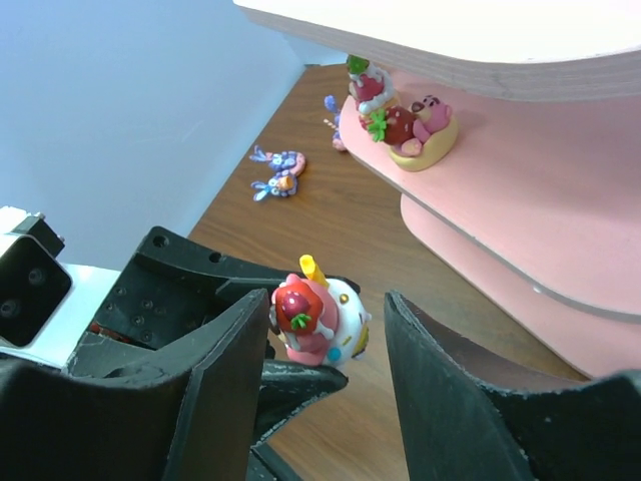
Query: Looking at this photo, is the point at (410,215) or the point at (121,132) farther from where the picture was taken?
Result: point at (121,132)
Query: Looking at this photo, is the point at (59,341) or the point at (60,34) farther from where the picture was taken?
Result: point at (60,34)
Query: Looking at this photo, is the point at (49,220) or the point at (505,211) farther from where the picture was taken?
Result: point at (49,220)
